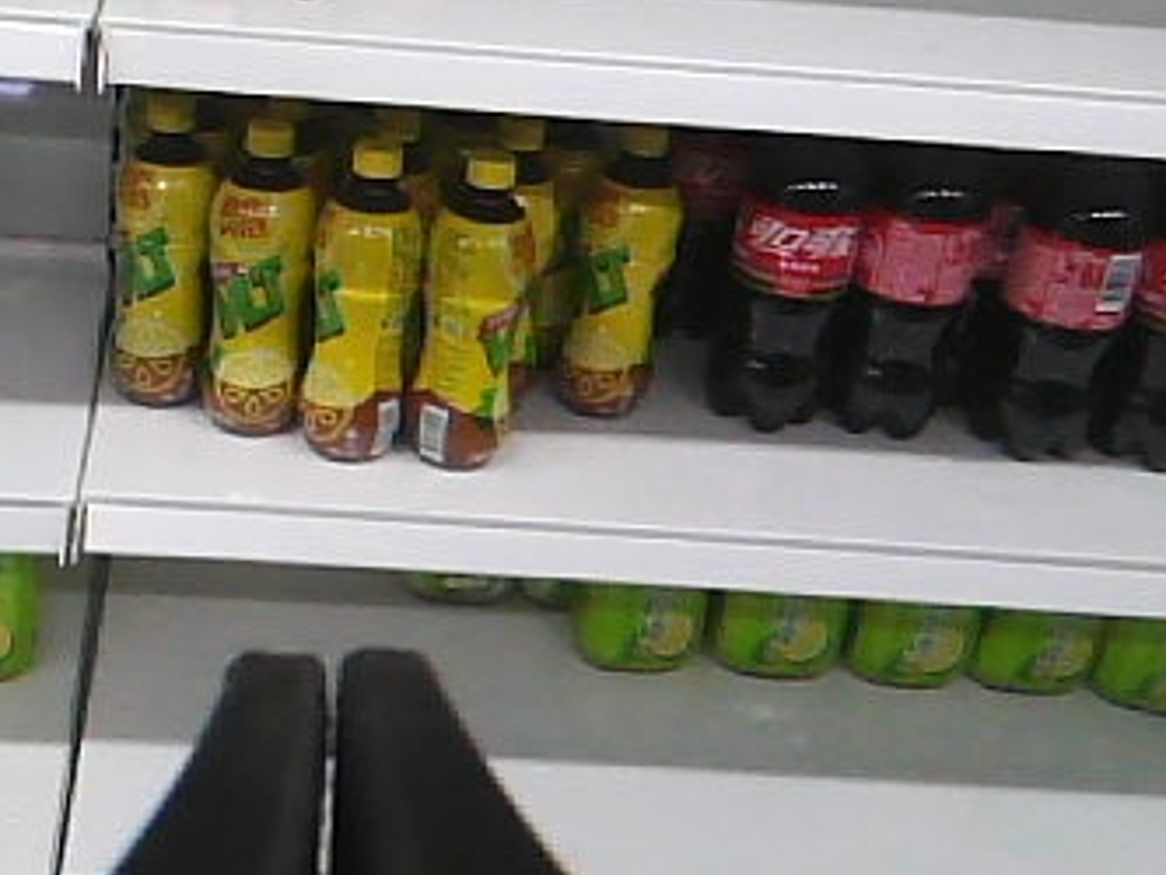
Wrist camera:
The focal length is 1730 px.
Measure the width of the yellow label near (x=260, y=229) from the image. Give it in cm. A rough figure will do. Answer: 5 centimeters
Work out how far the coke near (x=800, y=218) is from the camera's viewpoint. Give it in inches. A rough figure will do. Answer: 44 inches
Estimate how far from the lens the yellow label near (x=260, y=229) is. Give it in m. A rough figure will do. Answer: 1.05 meters
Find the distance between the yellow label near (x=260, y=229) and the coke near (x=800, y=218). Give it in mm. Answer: 350 millimeters
